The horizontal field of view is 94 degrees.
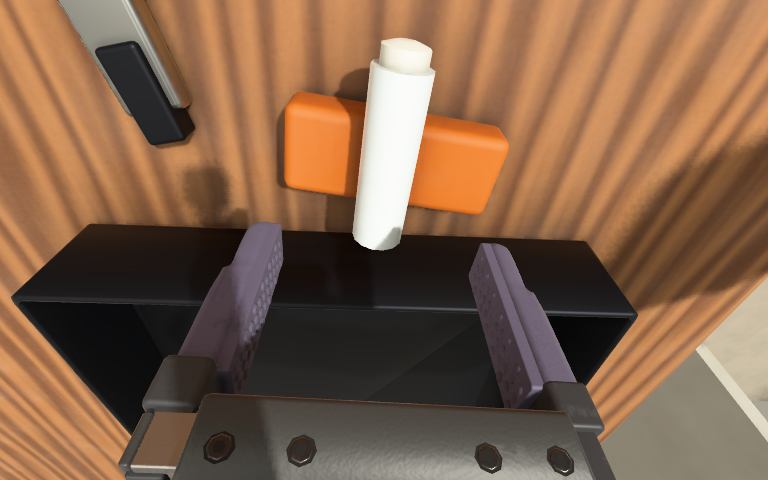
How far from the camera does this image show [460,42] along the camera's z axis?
18.5 cm

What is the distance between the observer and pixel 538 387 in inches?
3.39

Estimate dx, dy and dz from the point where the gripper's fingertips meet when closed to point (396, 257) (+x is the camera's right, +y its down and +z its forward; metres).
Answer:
(0.009, 0.008, 0.110)

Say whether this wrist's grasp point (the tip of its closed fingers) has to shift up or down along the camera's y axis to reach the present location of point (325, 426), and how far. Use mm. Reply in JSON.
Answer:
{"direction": "down", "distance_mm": 28}

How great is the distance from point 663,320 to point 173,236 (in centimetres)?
40.8

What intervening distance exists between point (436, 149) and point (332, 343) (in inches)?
8.56

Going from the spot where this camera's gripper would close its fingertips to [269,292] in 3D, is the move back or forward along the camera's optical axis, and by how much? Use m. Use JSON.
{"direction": "back", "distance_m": 0.020}

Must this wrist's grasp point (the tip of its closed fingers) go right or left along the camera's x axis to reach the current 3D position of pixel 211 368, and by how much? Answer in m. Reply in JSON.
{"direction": "left", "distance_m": 0.035}

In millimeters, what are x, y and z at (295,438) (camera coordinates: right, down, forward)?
(-15, 33, 60)

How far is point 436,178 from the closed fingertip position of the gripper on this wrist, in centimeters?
8.7

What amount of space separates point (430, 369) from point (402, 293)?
182mm

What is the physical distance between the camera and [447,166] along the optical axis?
0.197m

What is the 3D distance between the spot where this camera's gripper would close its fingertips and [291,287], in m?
0.103

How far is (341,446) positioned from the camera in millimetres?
60

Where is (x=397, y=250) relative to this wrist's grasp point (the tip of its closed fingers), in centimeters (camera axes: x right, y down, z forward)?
(1.0, 0.3, 11.5)

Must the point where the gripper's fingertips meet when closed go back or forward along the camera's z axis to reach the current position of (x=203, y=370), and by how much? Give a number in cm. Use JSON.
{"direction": "back", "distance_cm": 5.5}

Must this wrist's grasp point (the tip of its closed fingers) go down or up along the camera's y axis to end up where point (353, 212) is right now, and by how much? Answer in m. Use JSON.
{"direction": "up", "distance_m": 0.023}

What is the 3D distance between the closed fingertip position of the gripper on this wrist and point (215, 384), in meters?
0.068

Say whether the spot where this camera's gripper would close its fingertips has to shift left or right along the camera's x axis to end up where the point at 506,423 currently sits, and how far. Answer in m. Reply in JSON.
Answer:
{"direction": "right", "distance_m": 0.024}

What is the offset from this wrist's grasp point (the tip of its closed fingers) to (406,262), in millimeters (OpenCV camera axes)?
(16, 11, 106)
